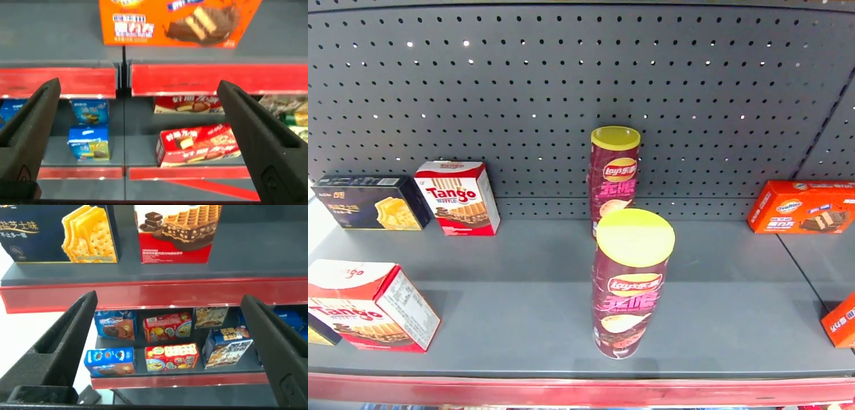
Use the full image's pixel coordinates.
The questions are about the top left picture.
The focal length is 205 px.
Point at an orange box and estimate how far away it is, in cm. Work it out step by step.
Location: (183, 11)
Edges: (99, 13), (255, 13)
Size in the image = 255 − 99 = 156 px
True size ≈ 18.6 cm
Depth = focal length × true size ÷ size in the image = 205 × 18.6 ÷ 156 = 24.4 cm
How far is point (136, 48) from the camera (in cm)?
28.5
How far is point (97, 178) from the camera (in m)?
0.606
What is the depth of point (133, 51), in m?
0.282
